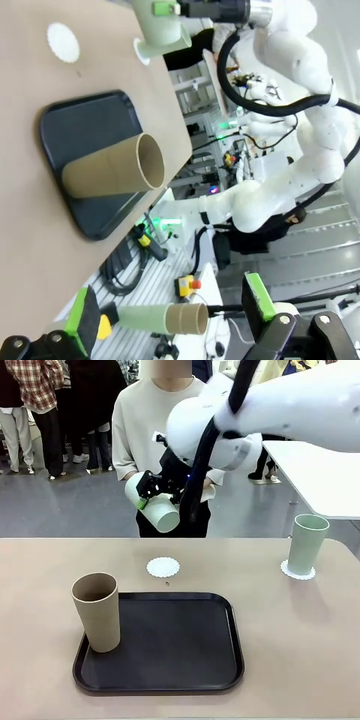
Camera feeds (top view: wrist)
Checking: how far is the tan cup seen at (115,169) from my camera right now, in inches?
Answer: Roughly 14.5 in
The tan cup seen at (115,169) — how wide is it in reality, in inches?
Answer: Roughly 2.8 in
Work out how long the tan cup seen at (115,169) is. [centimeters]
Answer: Roughly 16.5 cm
